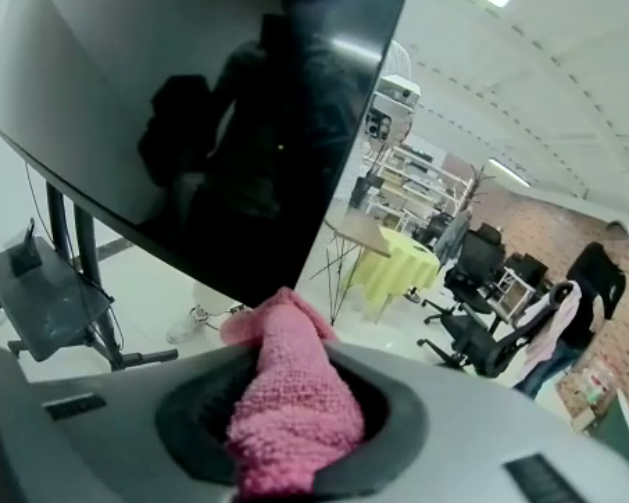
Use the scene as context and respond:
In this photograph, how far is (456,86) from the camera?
2.37 meters

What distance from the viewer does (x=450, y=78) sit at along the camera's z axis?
223.5 centimetres

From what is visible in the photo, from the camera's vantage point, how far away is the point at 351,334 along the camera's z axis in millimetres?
1578

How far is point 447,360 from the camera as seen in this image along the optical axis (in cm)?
148.9

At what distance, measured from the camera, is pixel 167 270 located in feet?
4.47

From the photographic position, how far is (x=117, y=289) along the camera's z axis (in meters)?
1.02

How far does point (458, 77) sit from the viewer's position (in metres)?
2.11

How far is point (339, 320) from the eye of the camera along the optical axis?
166.1 cm

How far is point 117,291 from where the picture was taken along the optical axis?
1.01 meters
